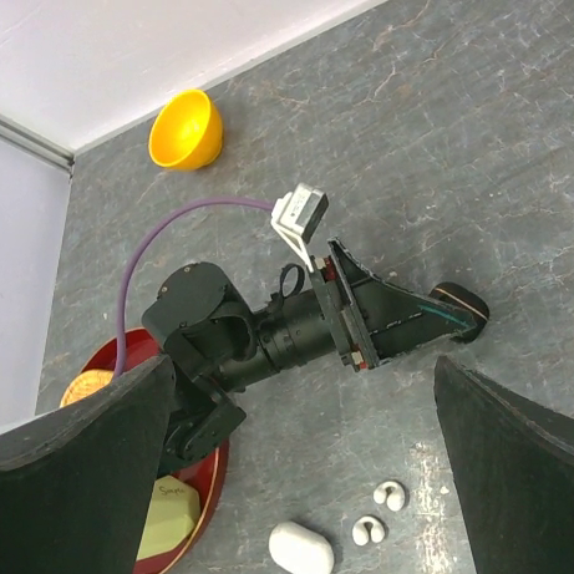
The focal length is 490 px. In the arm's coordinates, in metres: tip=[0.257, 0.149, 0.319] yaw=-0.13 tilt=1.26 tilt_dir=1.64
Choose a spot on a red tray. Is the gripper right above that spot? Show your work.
Red tray: at (204, 476)
Spot straight below the gripper: (510, 429)
Error right in the image ~ -0.324 m
Error up in the image ~ -0.033 m
Image right, in the arm's axes = (cos(yaw), sin(yaw)) = (cos(-0.13), sin(-0.13)) = (0.992, -0.130)
Image up, in the arm's axes = (-sin(yaw), cos(yaw)) = (0.130, 0.992)
Move = error right * image right + error up * image up = -0.324 * (0.992, -0.130) + (-0.033) * (0.130, 0.992) = (-0.326, 0.009) m
Goal = tip + move = (0.257, 0.149) + (-0.326, 0.009) = (-0.069, 0.158) m
Length of the move = sqrt((-0.326)**2 + 0.009**2) = 0.326 m
Lined up (within 0.02 m)? 0.326 >= 0.02, so no
